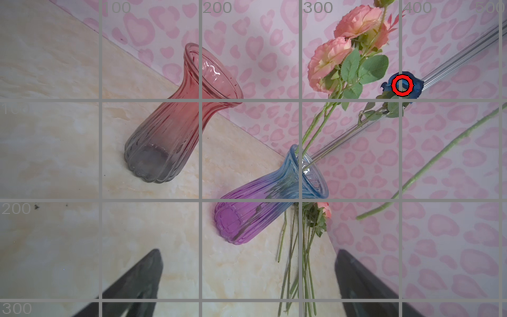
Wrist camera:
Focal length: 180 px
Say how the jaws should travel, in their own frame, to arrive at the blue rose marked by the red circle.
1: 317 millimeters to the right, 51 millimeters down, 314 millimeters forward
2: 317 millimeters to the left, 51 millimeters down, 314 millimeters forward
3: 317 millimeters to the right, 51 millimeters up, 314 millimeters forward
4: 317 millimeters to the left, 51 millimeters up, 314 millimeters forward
3
